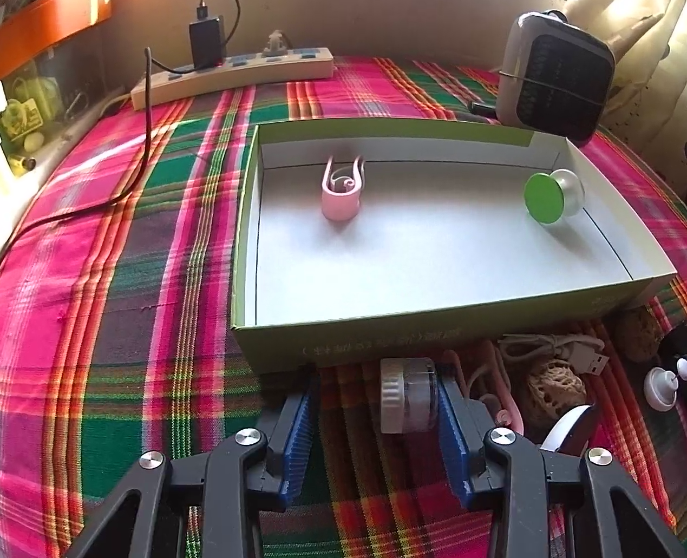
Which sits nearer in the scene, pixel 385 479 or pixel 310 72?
pixel 385 479

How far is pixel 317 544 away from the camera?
0.088 meters

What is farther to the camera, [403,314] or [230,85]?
[230,85]

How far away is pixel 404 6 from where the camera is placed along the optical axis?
39.6 cm

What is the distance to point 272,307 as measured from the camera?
5.73 inches

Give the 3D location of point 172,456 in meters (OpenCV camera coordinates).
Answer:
(-0.069, 0.068, 0.105)

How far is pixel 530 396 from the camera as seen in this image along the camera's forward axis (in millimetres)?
104

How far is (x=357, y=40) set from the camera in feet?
1.441

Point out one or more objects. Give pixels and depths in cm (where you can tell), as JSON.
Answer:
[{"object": "white knob", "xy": [663, 388]}, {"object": "green-and-white spool", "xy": [553, 196], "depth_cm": 17.3}, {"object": "pink clip", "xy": [341, 191], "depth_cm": 18.5}, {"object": "white cap", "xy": [409, 396], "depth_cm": 10.0}, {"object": "open green-sided box", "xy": [428, 337], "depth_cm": 11.9}]

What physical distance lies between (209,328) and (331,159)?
11.8 centimetres

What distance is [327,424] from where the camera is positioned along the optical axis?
0.385ft

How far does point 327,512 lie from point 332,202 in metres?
0.143

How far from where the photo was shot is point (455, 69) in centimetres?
43.2

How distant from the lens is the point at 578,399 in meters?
0.096

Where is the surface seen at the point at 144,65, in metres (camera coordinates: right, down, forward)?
(-0.342, -0.356, 0.400)

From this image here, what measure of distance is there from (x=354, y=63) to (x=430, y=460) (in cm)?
47.3

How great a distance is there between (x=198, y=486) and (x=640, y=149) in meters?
0.881

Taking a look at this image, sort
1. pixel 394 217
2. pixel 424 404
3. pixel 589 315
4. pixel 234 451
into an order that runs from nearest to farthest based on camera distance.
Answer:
pixel 234 451 < pixel 424 404 < pixel 589 315 < pixel 394 217
